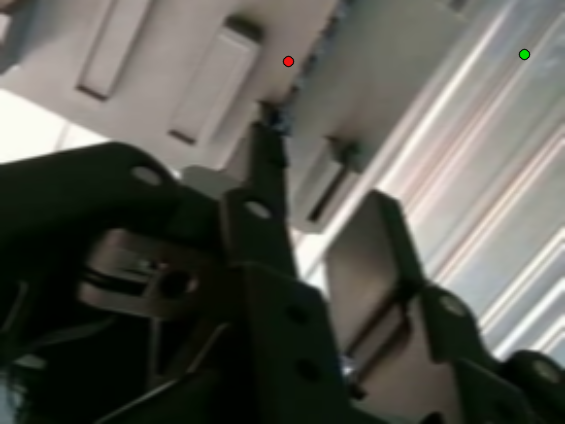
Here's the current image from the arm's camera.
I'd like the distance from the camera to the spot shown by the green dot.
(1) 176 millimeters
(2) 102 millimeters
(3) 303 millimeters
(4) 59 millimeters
3
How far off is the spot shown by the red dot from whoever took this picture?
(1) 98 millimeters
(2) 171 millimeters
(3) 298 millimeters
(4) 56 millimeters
3
